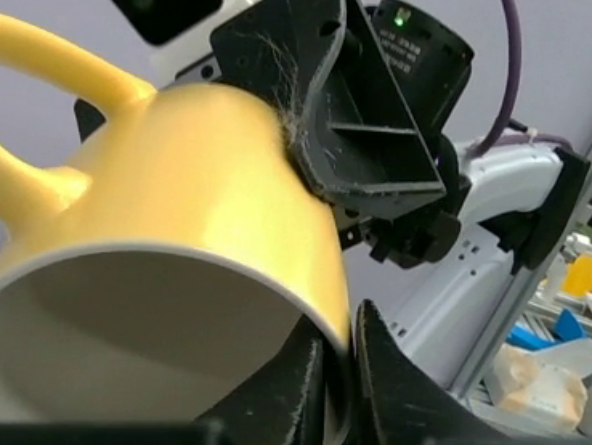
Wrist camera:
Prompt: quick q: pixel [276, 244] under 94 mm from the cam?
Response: No

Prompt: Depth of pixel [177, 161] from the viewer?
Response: Looks like 135 mm.

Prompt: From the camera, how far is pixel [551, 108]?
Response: Around 751 mm.

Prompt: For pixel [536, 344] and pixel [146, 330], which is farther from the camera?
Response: Pixel [536, 344] is farther.

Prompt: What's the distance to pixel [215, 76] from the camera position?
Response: I'd say 255 mm.

